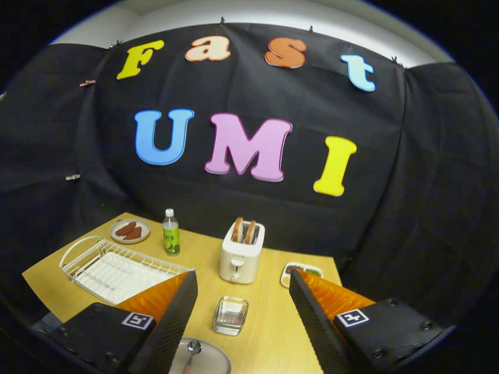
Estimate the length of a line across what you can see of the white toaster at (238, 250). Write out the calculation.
True size ~ 10.8 cm
Endpoints: (222, 247), (259, 255)
Size in pixels = sqrt((259 - 222)**2 + (255 - 247)**2) = 38 px
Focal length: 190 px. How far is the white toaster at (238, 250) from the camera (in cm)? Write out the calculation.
Distance from the camera = focal length * true size / size in pixels = 190 * 10.8 / 38 = 54.0 cm
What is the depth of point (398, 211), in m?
0.678
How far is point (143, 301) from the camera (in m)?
0.087
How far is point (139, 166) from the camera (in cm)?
84.9
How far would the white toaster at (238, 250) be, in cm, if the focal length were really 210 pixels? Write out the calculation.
Distance from the camera = focal length * true size / size in pixels = 210 * 10.8 / 38 = 59.7 cm
